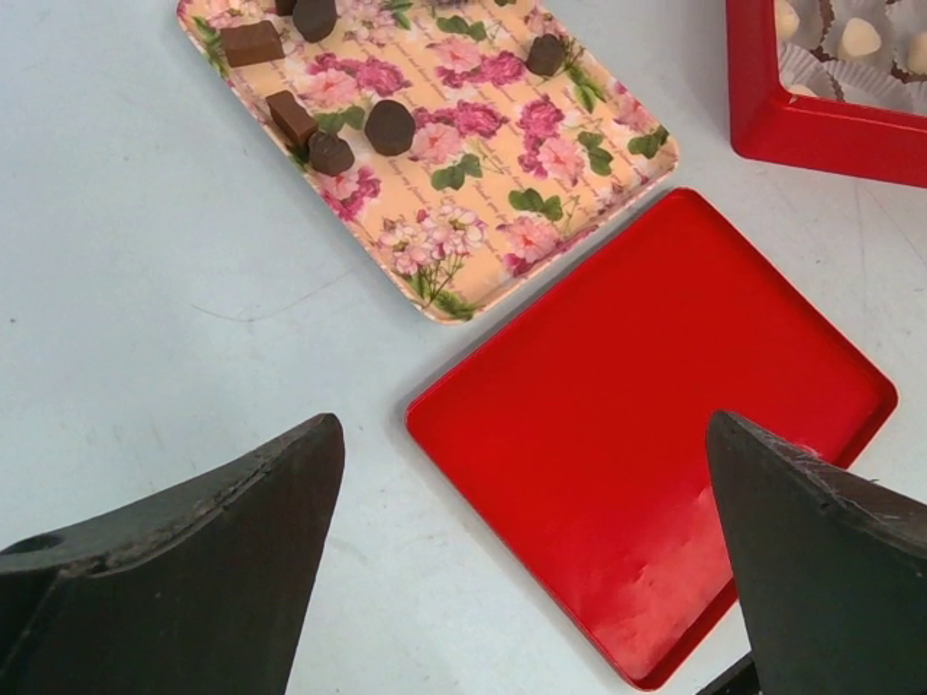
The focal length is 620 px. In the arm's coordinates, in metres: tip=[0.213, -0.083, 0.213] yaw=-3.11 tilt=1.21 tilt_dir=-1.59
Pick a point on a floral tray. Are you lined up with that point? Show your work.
Floral tray: at (539, 152)
Going straight down, the gripper lands at: (479, 501)
Error right in the picture ~ 0.035 m
Error up in the picture ~ 0.229 m
Picture right, in the arm's axes = (cos(yaw), sin(yaw)) = (cos(-3.11), sin(-3.11)) = (-1.000, -0.032)
Picture up, in the arm's axes = (-sin(yaw), cos(yaw)) = (0.032, -1.000)
Move = error right * picture right + error up * picture up = 0.035 * (-1.000, -0.032) + 0.229 * (0.032, -1.000) = (-0.028, -0.230) m
New position = tip + move = (0.213, -0.083) + (-0.028, -0.230) = (0.185, -0.313) m
Length of the move = sqrt((-0.028)**2 + (-0.230)**2) = 0.232 m
Lined up (within 0.02 m)? 0.232 >= 0.02, so no
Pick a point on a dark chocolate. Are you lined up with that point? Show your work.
Dark chocolate: at (390, 129)
Going straight down, the gripper lands at: (479, 501)
Error right in the picture ~ -0.062 m
Error up in the picture ~ 0.224 m
Picture right, in the arm's axes = (cos(yaw), sin(yaw)) = (cos(-3.11), sin(-3.11)) = (-1.000, -0.032)
Picture up, in the arm's axes = (-sin(yaw), cos(yaw)) = (0.032, -1.000)
Move = error right * picture right + error up * picture up = -0.062 * (-1.000, -0.032) + 0.224 * (0.032, -1.000) = (0.069, -0.222) m
New position = tip + move = (0.213, -0.083) + (0.069, -0.222) = (0.282, -0.305) m
Length of the move = sqrt(0.069**2 + (-0.222)**2) = 0.232 m
Lined up (within 0.02 m)? 0.232 >= 0.02, so no
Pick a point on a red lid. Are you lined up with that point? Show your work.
Red lid: at (671, 336)
Going straight down, the gripper lands at: (479, 501)
Error right in the picture ~ 0.119 m
Error up in the picture ~ 0.101 m
Picture right, in the arm's axes = (cos(yaw), sin(yaw)) = (cos(-3.11), sin(-3.11)) = (-1.000, -0.032)
Picture up, in the arm's axes = (-sin(yaw), cos(yaw)) = (0.032, -1.000)
Move = error right * picture right + error up * picture up = 0.119 * (-1.000, -0.032) + 0.101 * (0.032, -1.000) = (-0.116, -0.105) m
New position = tip + move = (0.213, -0.083) + (-0.116, -0.105) = (0.097, -0.188) m
Length of the move = sqrt((-0.116)**2 + (-0.105)**2) = 0.156 m
Lined up (within 0.02 m)? 0.156 >= 0.02, so no
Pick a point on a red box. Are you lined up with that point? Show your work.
Red box: at (816, 133)
Going straight down, the gripper lands at: (479, 501)
Error right in the picture ~ 0.219 m
Error up in the picture ~ 0.236 m
Picture right, in the arm's axes = (cos(yaw), sin(yaw)) = (cos(-3.11), sin(-3.11)) = (-1.000, -0.032)
Picture up, in the arm's axes = (-sin(yaw), cos(yaw)) = (0.032, -1.000)
Move = error right * picture right + error up * picture up = 0.219 * (-1.000, -0.032) + 0.236 * (0.032, -1.000) = (-0.211, -0.243) m
New position = tip + move = (0.213, -0.083) + (-0.211, -0.243) = (0.002, -0.326) m
Length of the move = sqrt((-0.211)**2 + (-0.243)**2) = 0.322 m
Lined up (within 0.02 m)? 0.322 >= 0.02, so no
